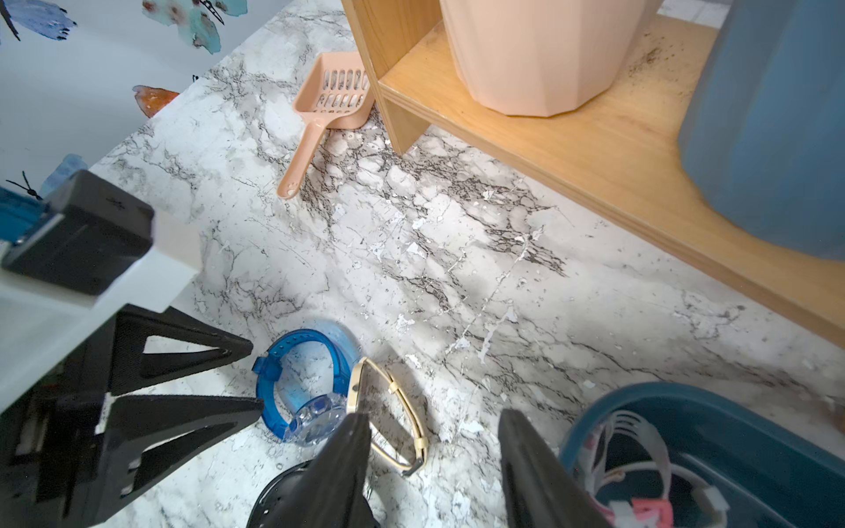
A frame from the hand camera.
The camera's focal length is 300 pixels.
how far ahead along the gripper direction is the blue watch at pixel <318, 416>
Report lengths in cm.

6 centimeters

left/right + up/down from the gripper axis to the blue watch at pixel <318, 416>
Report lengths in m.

left by 0.07 meters / down by 0.07 meters

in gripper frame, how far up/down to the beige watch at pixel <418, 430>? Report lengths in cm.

down by 9 centimeters

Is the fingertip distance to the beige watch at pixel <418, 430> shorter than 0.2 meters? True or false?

true

